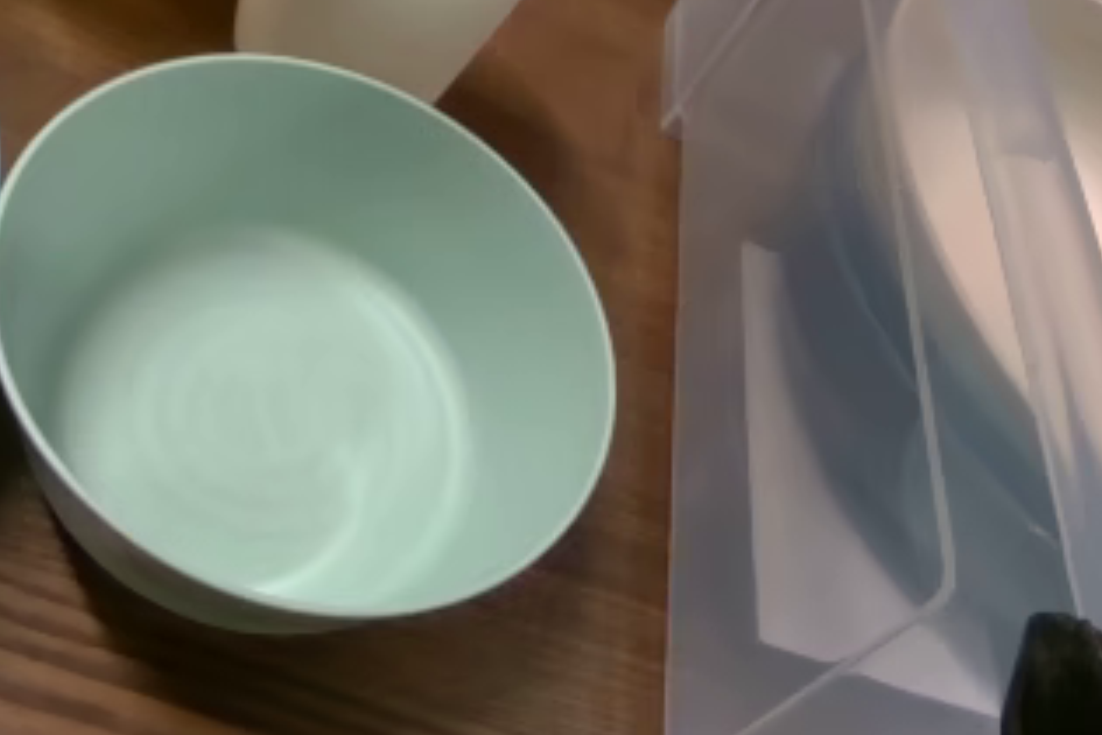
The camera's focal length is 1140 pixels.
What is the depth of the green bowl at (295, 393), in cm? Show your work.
True size ≈ 11.6 cm
Edges: (205, 59), (391, 616)
Apparent size = sqrt((391 - 205)^2 + (616 - 59)^2) = 587 px
Depth = focal length * true size / apparent size = 1140 * 11.6 / 587 = 22.5 cm
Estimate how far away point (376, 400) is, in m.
0.250
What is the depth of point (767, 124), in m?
0.287
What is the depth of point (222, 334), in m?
0.244
